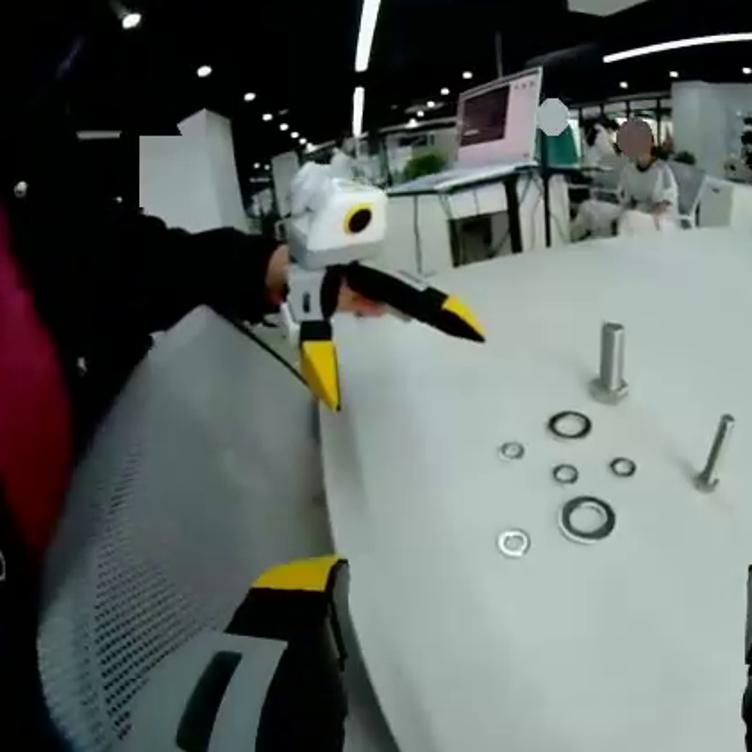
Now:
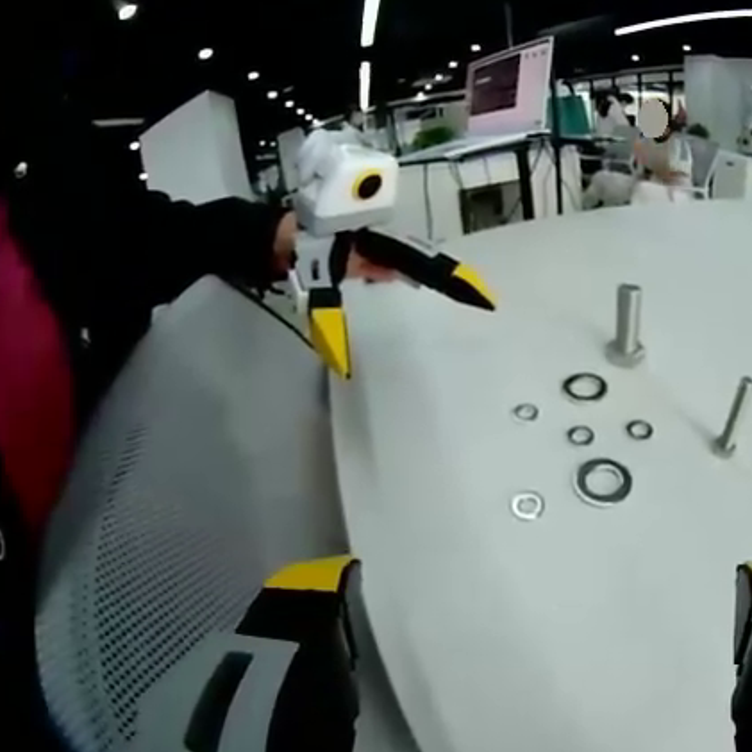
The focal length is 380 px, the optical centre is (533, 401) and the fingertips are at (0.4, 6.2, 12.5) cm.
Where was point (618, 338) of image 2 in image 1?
[603, 376]
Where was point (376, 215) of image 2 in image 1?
[366, 249]
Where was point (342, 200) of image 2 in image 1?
[333, 234]
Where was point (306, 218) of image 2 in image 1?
[298, 251]
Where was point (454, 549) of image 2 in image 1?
[443, 584]
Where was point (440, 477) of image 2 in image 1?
[429, 514]
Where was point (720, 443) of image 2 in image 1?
[703, 479]
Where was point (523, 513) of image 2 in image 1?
[509, 550]
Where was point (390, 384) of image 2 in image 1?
[379, 420]
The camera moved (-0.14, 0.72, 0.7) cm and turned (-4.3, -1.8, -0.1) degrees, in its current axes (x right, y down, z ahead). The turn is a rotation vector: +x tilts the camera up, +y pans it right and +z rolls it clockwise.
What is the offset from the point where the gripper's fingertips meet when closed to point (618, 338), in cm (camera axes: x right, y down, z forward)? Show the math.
Match in image 1: (603, 376)
Lens distortion: small
Corrected for the turn = (603, 376) rotated by (4.3, 1.8, 0.1) degrees = (616, 347)
Shift in y = 347 − 338 = 9 px, too small to triangulate
Depth by eye ≈ 30.2 cm
Right of the camera ≈ 7.0 cm
Down from the camera ≈ -5.1 cm
Offset = (right, down, depth) − fingertips = (7.0, -5.1, 30.2) − (0.4, 6.2, 12.5) = (6.6, -11.3, 17.7) cm
If I closed now, would that point be between the fingertips? no
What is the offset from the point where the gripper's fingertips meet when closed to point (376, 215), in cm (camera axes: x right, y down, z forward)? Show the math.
Match in image 1: (366, 249)
Lens distortion: too large to triangulate
Depth by eye ≈ 23.0 cm
Right of the camera ≈ -11.2 cm
Down from the camera ≈ -13.2 cm
Offset = (right, down, depth) − fingertips = (-11.2, -13.2, 23.0) − (0.4, 6.2, 12.5) = (-11.6, -19.4, 10.5) cm
If I closed now, would that point be between the fingertips? no
